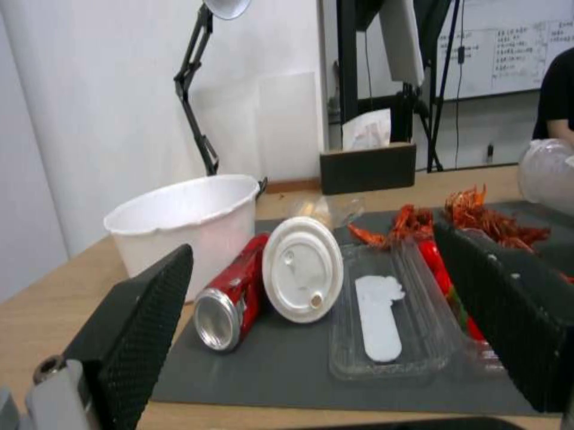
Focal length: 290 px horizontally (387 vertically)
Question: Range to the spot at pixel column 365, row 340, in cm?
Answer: 29.4

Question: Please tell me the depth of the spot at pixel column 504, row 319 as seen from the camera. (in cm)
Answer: 8.3

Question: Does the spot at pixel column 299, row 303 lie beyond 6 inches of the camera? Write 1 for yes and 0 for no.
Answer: 1

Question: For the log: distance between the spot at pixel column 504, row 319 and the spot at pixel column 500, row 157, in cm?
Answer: 327.0

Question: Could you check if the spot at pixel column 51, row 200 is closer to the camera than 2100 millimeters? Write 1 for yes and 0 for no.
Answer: 1

